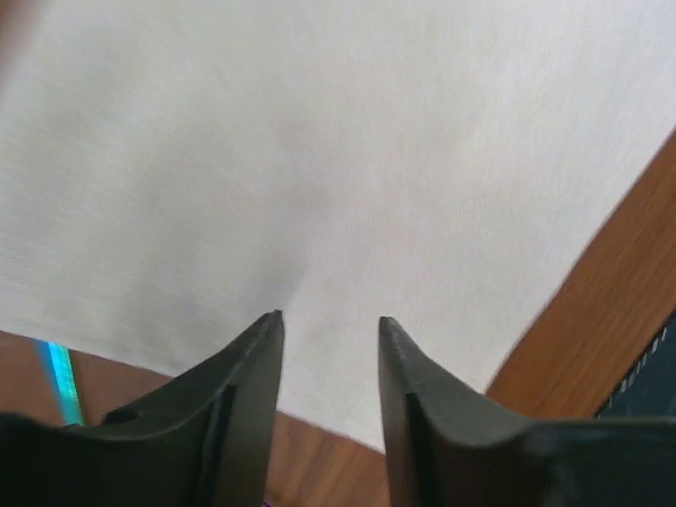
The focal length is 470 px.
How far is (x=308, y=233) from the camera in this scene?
0.650 ft

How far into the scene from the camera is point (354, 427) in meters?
0.238

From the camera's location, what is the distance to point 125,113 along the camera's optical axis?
0.168 m

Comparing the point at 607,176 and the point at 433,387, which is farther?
the point at 607,176

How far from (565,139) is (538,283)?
7.2 centimetres

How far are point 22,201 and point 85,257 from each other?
29 mm

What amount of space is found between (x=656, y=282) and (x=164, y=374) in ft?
0.856

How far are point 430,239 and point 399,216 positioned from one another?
0.020m

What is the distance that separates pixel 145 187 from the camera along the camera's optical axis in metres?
0.178

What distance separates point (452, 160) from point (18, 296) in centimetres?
18.4

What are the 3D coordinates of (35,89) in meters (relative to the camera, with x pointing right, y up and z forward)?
(-0.104, 0.056, 0.161)

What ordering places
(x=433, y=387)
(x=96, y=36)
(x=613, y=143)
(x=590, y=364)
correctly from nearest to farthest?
1. (x=433, y=387)
2. (x=96, y=36)
3. (x=613, y=143)
4. (x=590, y=364)

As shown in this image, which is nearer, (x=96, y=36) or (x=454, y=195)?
(x=96, y=36)

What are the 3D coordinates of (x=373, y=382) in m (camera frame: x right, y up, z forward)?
(0.018, -0.064, 0.230)

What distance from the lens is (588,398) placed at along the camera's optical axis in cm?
26.9

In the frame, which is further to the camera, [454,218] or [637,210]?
[637,210]

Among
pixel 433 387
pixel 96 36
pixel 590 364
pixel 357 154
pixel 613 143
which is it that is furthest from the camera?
pixel 590 364

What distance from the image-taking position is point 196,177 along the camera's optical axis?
0.594ft

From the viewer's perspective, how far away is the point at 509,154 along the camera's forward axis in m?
0.205

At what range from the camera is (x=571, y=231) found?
22.6cm

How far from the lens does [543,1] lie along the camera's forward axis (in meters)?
0.186

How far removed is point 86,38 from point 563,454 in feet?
0.604

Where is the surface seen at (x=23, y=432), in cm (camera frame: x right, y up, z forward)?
(-2.4, -1.4, 3.7)
